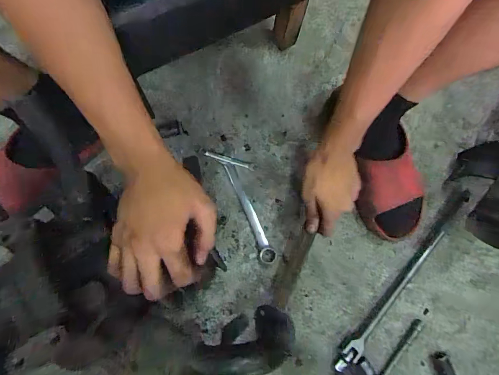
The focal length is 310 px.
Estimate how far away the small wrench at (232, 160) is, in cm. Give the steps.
Opposite edges: (203, 153), (254, 168)
Real span parallel to the image plane ≈ 9.6 cm
Apparent span = √((254 − 203)² + (168 − 153)²) = 53 px
Depth = focal length × real span ÷ apparent span = 310 × 9.6 ÷ 53 = 56.2 cm
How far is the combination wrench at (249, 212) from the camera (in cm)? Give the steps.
Opposite edges: (220, 161), (271, 263)
Real span parallel to the image plane ≈ 20.0 cm
Apparent span = √((271 − 220)² + (263 − 161)²) = 114 px
Depth = focal length × real span ÷ apparent span = 310 × 20.0 ÷ 114 = 54.4 cm
